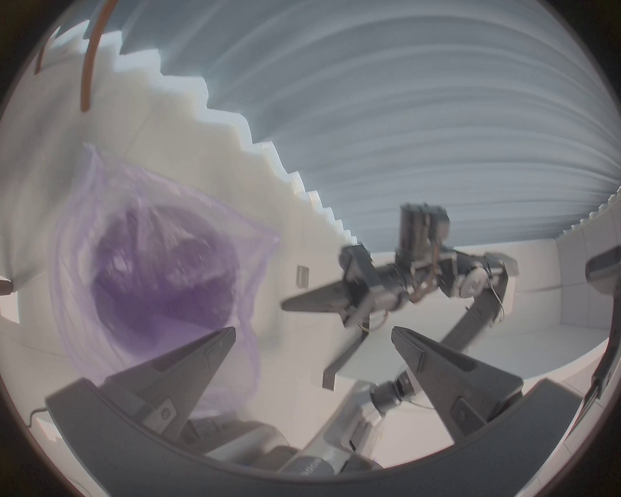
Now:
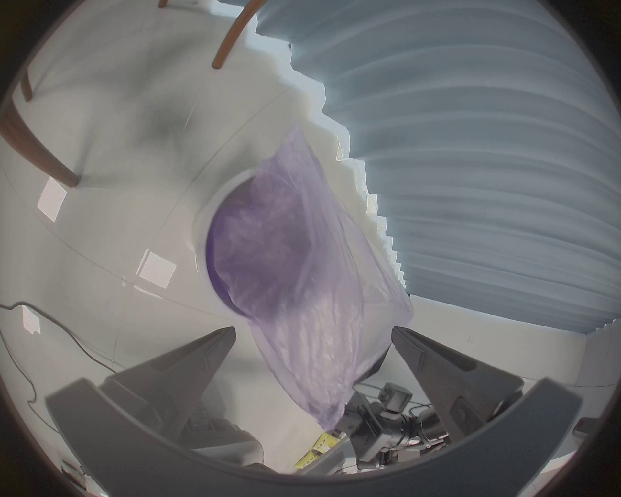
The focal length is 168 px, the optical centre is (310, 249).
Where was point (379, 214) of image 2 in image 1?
[308, 189]
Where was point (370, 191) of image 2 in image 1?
[289, 171]
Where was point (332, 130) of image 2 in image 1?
[226, 122]
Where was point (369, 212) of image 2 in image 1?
[296, 191]
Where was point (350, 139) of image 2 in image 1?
[248, 124]
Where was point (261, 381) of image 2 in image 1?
[252, 395]
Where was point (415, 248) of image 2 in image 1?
[356, 211]
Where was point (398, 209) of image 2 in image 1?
[324, 179]
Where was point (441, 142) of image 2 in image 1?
[341, 97]
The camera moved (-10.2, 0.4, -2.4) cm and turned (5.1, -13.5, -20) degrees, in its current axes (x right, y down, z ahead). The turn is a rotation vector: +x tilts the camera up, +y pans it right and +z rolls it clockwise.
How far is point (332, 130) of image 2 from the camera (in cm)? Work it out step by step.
Match in image 1: (226, 122)
Lens distortion: too large to triangulate
Depth by eye ≈ 58.3 cm
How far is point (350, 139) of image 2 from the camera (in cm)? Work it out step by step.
Match in image 1: (248, 124)
Lens distortion: too large to triangulate
Depth by eye ≈ 60.8 cm
